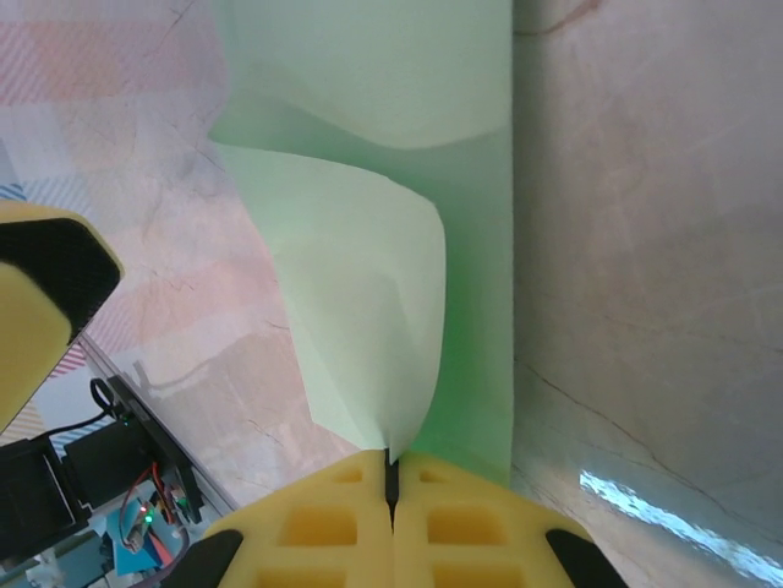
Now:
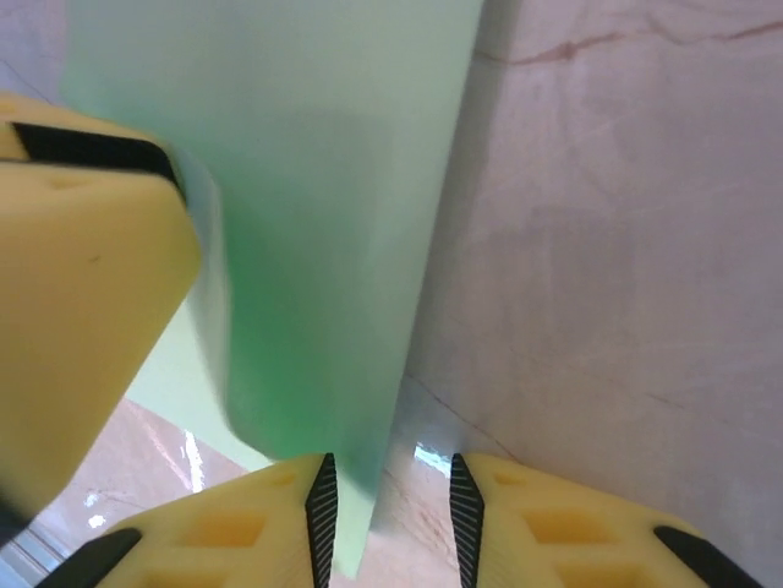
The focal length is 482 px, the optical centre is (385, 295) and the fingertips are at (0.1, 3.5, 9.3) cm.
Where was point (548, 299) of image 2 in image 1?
[633, 256]
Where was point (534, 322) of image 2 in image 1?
[624, 284]
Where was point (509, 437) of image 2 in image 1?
[626, 418]
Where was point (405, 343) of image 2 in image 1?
[507, 327]
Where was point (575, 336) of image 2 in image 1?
[671, 291]
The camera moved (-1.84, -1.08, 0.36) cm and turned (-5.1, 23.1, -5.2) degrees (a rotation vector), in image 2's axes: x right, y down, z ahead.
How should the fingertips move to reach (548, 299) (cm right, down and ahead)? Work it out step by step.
Same point in image 1: (633, 256)
Lens distortion: small
Without the rotation = (633, 256) rotated by (5.1, -23.1, 5.2) degrees = (425, 231)
Parallax in x = 425 - 548 = -123 px
Pixels from centre = 425 - 385 = 40 px
Depth = (focal length · move right - pixels from centre · move ahead) / parallax = (482 · (-1.84) - 40 · 0.36) / (-123) = (-886.88 - 14.4) / (-123) = -901.28 / (-123) = 7.3 cm
Right of the camera = (x - centre x) · depth / focal length = (548 - 385) · 7.3 / 482 = 2.5 cm
Down from the camera = (y - centre y) · depth / focal length = (299 - 295) · 7.3 / 482 = 0.1 cm
Offset = (right, down, depth) - fingertips = (2.5, 0.1, 7.3) - (0.1, 3.5, 9.3) = (2.4, -3.4, -2.0) cm
Would closing now pinch that exact spot? no
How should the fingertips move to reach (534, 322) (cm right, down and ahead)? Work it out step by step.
Same point in image 1: (624, 284)
Lens distortion: small
Without the rotation = (624, 284) rotated by (5.1, -23.1, 5.2) degrees = (415, 255)
Parallax in x = 415 - 534 = -119 px
Pixels from centre = 415 - 385 = 30 px
Depth = (focal length · move right - pixels from centre · move ahead) / parallax = (482 · (-1.84) - 30 · 0.36) / (-119) = (-886.88 - 10.8) / (-119) = -897.68 / (-119) = 7.5 cm
Right of the camera = (x - centre x) · depth / focal length = (534 - 385) · 7.5 / 482 = 2.3 cm
Down from the camera = (y - centre y) · depth / focal length = (322 - 295) · 7.5 / 482 = 0.4 cm
Offset = (right, down, depth) - fingertips = (2.3, 0.4, 7.5) - (0.1, 3.5, 9.3) = (2.2, -3.1, -1.8) cm
Would closing now pinch that exact spot? no
